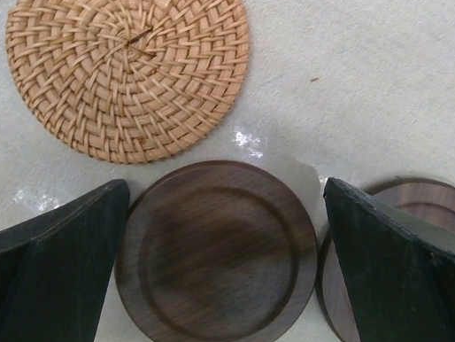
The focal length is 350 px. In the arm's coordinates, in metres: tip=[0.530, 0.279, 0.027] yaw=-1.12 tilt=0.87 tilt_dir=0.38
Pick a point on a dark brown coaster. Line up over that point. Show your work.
Dark brown coaster: pixel (217, 258)
Where the gripper would land: (223, 186)
Error right in the picture ≈ -0.003 m
Error up in the picture ≈ -0.032 m
Picture right, in the arm's axes = (cos(yaw), sin(yaw)) = (cos(-1.12), sin(-1.12)) = (0.436, -0.900)
Picture up, in the arm's axes = (-sin(yaw), cos(yaw)) = (0.900, 0.436)
Move = error right · picture right + error up · picture up = -0.003 · (0.436, -0.900) + (-0.032) · (0.900, 0.436) = (-0.030, -0.011) m
Target = tip + move = (0.530, 0.279) + (-0.030, -0.011) = (0.500, 0.268) m
Distance to move = √((-0.030)² + (-0.011)²) = 0.032 m
Lined up to begin with (within 0.02 m)? 0.032 ≥ 0.02, so no
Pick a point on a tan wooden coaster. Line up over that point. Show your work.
Tan wooden coaster: pixel (127, 28)
Where the gripper would land: (223, 186)
Error right in the picture ≈ -0.040 m
Error up in the picture ≈ 0.066 m
Picture right, in the arm's axes = (cos(yaw), sin(yaw)) = (cos(-1.12), sin(-1.12)) = (0.436, -0.900)
Picture up, in the arm's axes = (-sin(yaw), cos(yaw)) = (0.900, 0.436)
Move = error right · picture right + error up · picture up = -0.040 · (0.436, -0.900) + 0.066 · (0.900, 0.436) = (0.042, 0.065) m
Target = tip + move = (0.530, 0.279) + (0.042, 0.065) = (0.572, 0.344) m
Distance to move = √(0.042² + 0.065²) = 0.077 m
Lined up to begin with (within 0.02 m)? 0.077 ≥ 0.02, so no
